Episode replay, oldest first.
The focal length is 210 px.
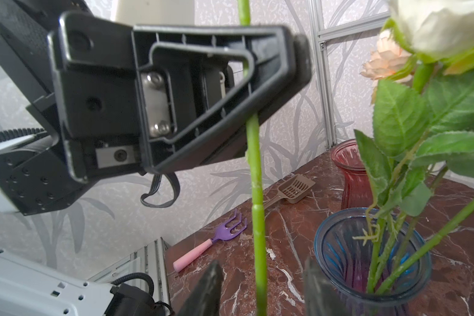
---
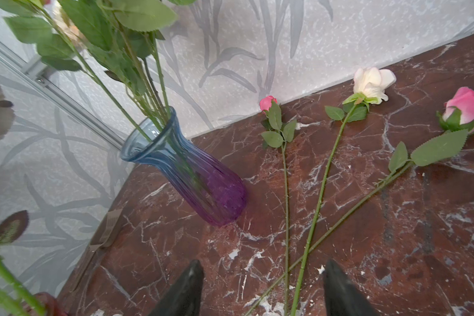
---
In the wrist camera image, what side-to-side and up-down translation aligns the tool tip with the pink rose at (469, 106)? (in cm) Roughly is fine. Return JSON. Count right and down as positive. {"right_cm": 30, "down_cm": -1}
